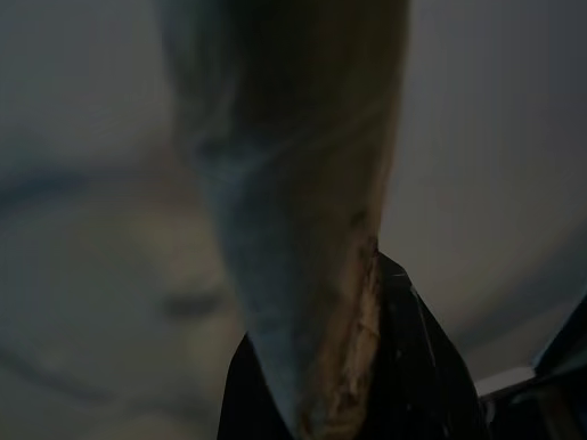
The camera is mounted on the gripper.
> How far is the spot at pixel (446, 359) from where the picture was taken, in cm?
The range from the camera to the spot at pixel (446, 359) is 7.0 centimetres.
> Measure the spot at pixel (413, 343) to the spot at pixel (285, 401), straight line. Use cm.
Going straight from the spot at pixel (413, 343) to the spot at pixel (285, 401) covers 2.1 centimetres.
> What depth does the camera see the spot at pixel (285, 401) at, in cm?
From where the picture was taken, the spot at pixel (285, 401) is about 6.7 centimetres away.
